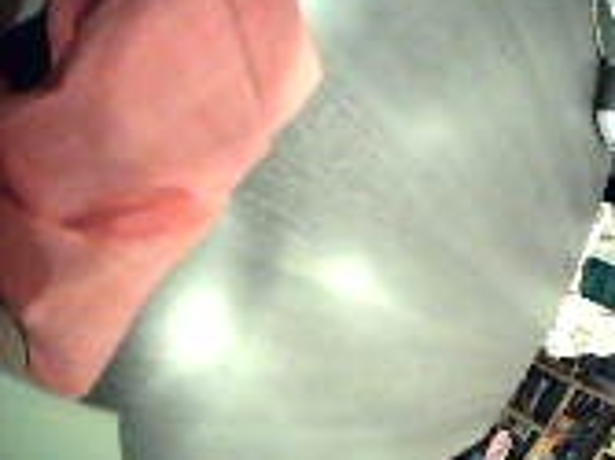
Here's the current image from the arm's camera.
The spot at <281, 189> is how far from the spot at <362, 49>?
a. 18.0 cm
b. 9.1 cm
b

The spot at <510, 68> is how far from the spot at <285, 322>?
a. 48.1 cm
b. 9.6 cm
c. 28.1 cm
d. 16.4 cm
c

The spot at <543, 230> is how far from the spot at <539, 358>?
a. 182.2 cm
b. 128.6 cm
a

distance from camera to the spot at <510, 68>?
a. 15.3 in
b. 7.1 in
b

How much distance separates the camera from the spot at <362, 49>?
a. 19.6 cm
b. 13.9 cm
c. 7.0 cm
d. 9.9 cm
b

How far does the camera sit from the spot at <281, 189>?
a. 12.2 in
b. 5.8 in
b

